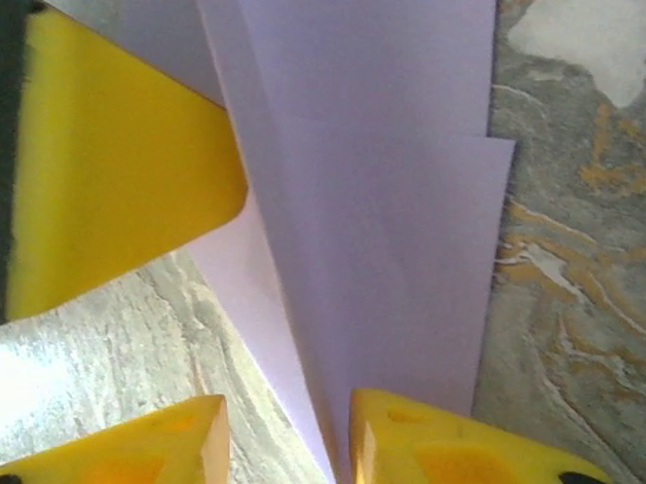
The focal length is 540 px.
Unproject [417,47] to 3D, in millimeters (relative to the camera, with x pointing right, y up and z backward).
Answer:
(17, 35, -97)

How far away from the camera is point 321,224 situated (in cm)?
11.1

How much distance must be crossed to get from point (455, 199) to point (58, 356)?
0.137 meters

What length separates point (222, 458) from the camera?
0.293 feet

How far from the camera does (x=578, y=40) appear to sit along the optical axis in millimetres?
84

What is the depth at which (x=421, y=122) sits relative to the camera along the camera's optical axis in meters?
0.098

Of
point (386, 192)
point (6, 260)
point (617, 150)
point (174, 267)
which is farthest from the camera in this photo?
point (174, 267)

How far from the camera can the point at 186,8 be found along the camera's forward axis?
0.126 meters

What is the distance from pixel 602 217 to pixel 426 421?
41 millimetres

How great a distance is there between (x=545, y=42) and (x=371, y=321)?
0.058 meters

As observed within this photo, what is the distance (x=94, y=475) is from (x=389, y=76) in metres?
0.080

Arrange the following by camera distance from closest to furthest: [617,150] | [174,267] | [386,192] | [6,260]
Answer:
[6,260]
[617,150]
[386,192]
[174,267]

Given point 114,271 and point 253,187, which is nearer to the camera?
point 114,271

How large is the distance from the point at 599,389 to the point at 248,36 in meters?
0.095

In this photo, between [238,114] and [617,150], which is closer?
[617,150]

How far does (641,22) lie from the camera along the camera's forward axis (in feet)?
0.260

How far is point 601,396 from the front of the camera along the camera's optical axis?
88mm

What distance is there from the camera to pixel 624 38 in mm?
81

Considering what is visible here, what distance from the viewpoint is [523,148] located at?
0.294 ft

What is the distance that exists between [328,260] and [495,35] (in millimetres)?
52

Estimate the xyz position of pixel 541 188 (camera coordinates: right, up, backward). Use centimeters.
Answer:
(3.5, 0.9, -8.9)

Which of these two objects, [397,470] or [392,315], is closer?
[397,470]

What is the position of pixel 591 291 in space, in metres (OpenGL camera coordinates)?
(0.041, -0.007, -0.087)
